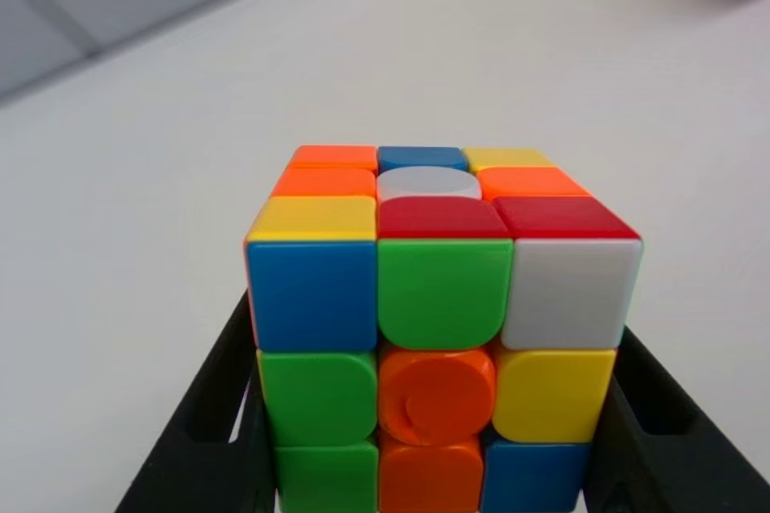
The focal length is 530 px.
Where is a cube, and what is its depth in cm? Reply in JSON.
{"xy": [576, 245], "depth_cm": 7.7}
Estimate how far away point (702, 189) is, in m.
0.294
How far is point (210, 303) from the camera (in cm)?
30.3
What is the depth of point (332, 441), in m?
0.095
